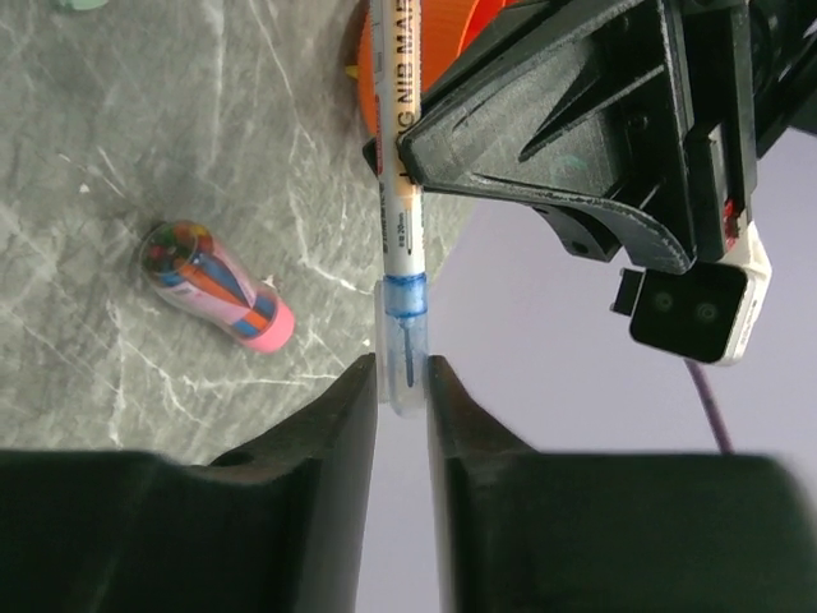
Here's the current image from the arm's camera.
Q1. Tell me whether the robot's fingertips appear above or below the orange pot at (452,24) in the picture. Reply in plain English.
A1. In the picture, the robot's fingertips are below the orange pot at (452,24).

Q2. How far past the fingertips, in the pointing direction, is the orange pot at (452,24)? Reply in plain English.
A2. The axial distance from the jaws to the orange pot at (452,24) is 26.9 centimetres.

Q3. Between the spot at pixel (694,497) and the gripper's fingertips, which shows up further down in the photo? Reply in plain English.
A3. The spot at pixel (694,497) is further down in the photo.

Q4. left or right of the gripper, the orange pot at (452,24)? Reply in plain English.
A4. From the hand's current position, the orange pot at (452,24) is to the right.

